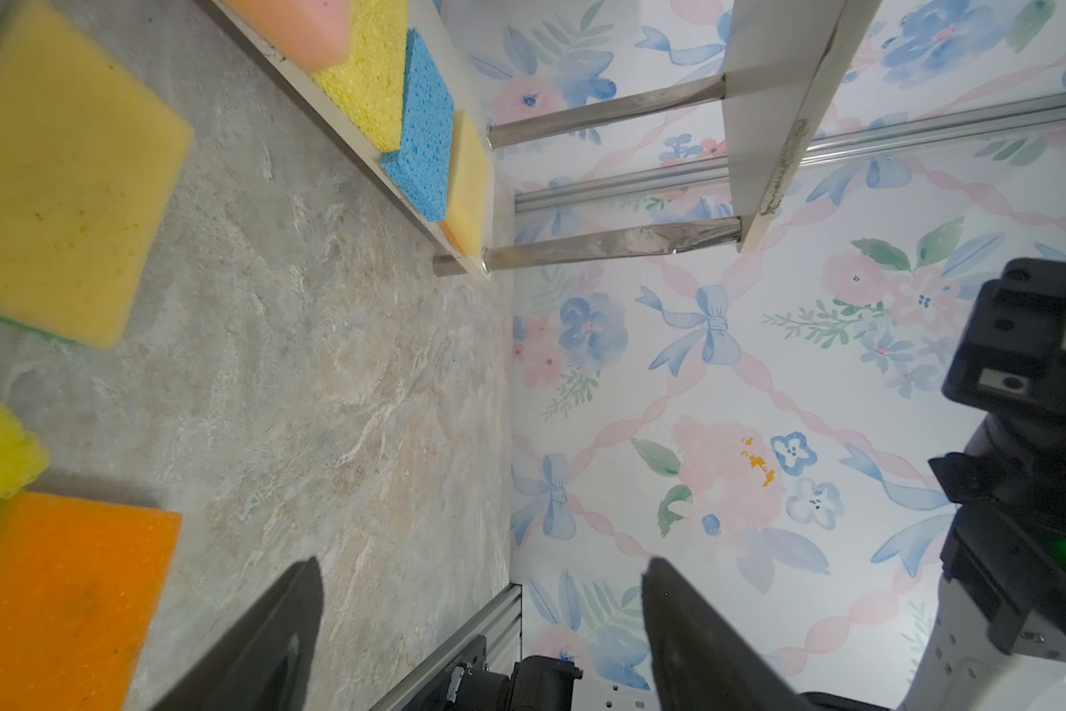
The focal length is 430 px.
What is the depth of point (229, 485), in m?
0.26
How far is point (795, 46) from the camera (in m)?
0.25
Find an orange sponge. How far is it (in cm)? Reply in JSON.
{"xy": [32, 636], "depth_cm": 16.0}
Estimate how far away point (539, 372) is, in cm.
88.8
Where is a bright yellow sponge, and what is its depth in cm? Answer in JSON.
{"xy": [472, 167], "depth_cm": 43.4}
